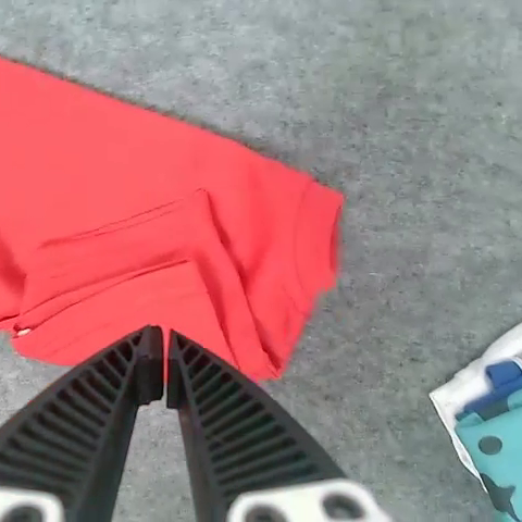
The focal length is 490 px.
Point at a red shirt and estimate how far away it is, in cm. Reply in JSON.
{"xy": [20, 201], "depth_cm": 27.1}
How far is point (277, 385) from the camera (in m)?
0.28
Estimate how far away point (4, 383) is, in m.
0.28
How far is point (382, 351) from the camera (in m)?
0.29
